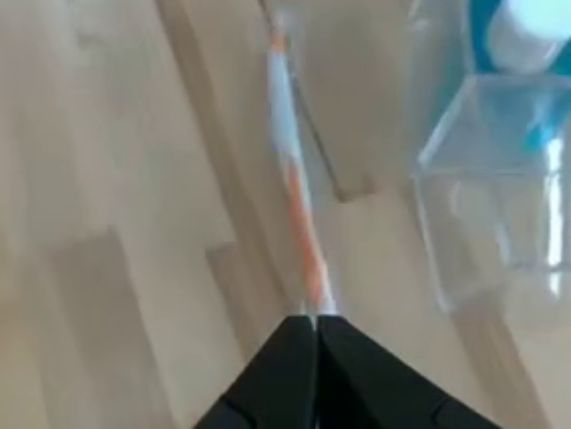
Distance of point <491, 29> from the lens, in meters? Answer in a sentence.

Relative to the camera, point <491, 29> sits at a depth of 0.193 meters.

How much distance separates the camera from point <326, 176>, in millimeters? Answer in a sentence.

The z-distance from the camera to point <326, 176> is 268 millimeters.

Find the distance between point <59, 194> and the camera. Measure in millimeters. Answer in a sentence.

The estimated depth of point <59, 194> from the camera is 262 millimeters.

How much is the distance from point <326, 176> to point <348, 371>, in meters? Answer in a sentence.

The straight-line distance between point <326, 176> and point <348, 371> is 0.186 meters.

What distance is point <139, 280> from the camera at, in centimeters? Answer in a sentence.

The depth of point <139, 280> is 25.3 centimeters.

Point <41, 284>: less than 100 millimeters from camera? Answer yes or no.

no

